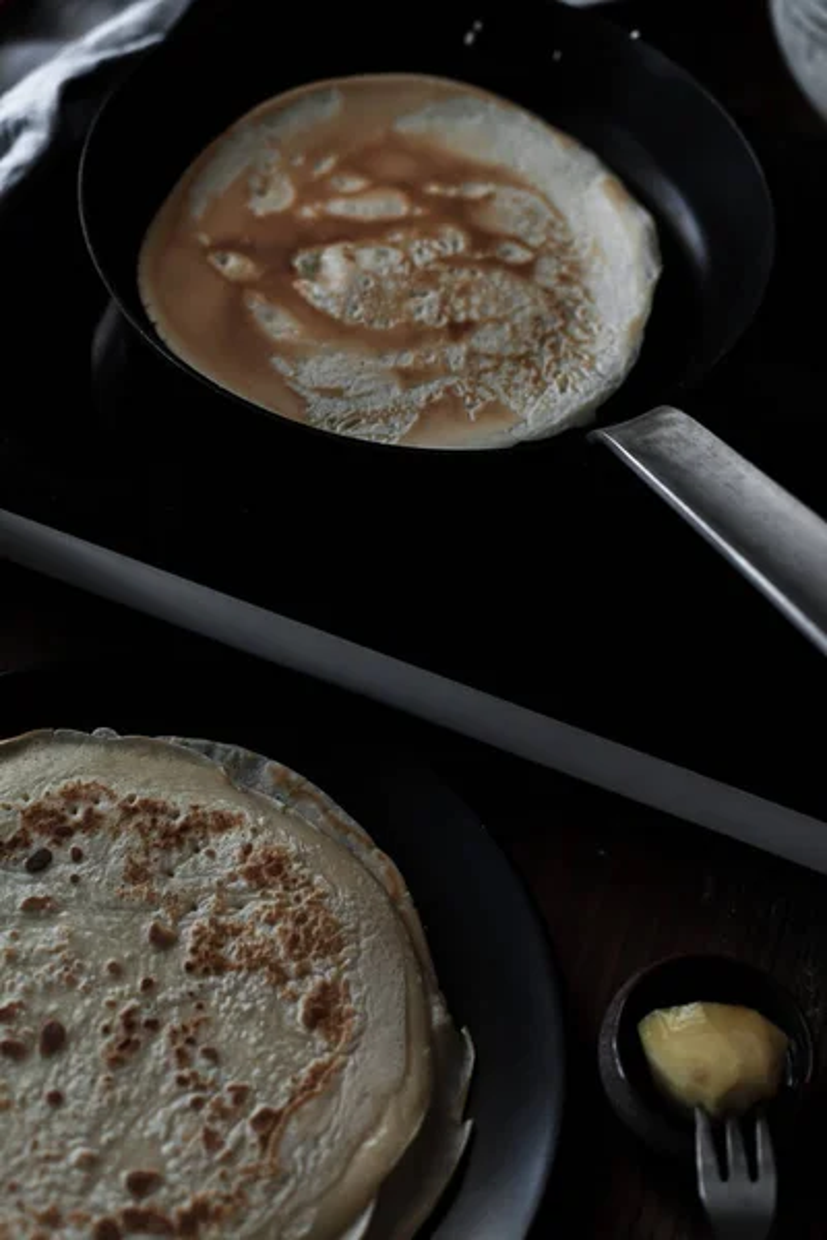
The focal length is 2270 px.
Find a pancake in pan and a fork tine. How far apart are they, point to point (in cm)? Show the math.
Pancake in pan: at (404, 265), depth ≈ 88.3 cm
Fork tine: at (706, 1152), depth ≈ 66.6 cm
Gap in the image plane ≈ 30.8 cm
Depth gap = 88.3 − 66.6 = 21.7 cm
Straight-line distance = √(gap in the image plane² + depth gap²) = √(30.8² + 21.7²) = 37.7 cm
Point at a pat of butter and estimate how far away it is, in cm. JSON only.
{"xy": [714, 1055], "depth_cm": 67.0}
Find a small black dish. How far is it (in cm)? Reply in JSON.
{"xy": [677, 993], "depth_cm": 70.5}
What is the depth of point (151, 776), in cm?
72.2
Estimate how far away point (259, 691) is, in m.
0.755
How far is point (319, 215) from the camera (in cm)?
90.1
